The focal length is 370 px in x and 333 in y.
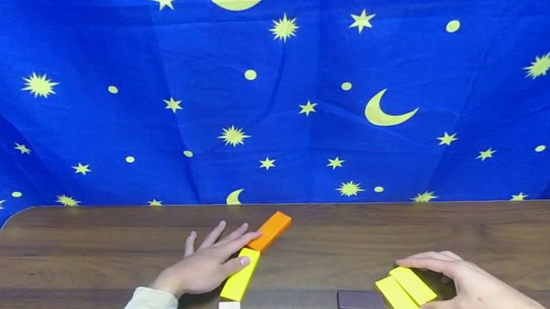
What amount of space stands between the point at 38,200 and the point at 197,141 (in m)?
0.347

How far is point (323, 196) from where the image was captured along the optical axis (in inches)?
25.98

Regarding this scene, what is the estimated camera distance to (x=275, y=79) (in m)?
0.491

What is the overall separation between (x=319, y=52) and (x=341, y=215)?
0.322m

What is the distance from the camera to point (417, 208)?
2.172 feet

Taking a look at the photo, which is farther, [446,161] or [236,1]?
[446,161]

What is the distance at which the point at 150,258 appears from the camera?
22.65 inches

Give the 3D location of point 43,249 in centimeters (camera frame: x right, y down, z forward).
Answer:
(-38.0, 17.4, 57.6)

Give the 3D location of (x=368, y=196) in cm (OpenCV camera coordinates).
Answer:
(16.1, 8.1, 65.7)

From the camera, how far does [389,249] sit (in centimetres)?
59.2

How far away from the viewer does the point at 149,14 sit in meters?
0.410

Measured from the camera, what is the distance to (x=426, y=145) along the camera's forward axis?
56.7 centimetres

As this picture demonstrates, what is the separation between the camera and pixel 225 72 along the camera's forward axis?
1.565 feet

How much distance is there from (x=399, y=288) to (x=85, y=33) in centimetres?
54.5

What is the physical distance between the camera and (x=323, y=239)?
1.999 feet

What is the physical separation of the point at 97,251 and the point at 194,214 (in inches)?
6.82

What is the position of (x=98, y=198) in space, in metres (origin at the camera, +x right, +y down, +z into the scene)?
(-0.320, 0.089, 0.645)

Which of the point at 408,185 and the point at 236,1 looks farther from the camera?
the point at 408,185

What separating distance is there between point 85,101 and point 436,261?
0.539 metres

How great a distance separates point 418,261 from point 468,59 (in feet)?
0.993
